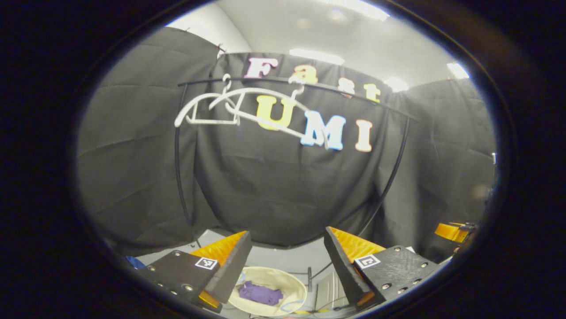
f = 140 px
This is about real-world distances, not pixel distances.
A straight line from point column 208, row 153 to point column 304, row 141 would be 80.5 centimetres long.
Weighing point column 345, row 238 against point column 261, row 163 for camera distance, the nearer is point column 345, row 238.
Point column 241, row 66 lies at a distance from point column 345, row 238 of about 156.6 centimetres.
As far as I can tell, point column 386, row 209 is 79.4 centimetres from the camera.
From point column 261, row 163 to point column 386, row 209 it is 106.8 centimetres.
In this image, the depth of point column 208, row 153 is roughly 106.4 centimetres.
Point column 241, row 66 is at a depth of 104.4 centimetres.
The distance between the lens and point column 304, row 141 is 110.5 centimetres.
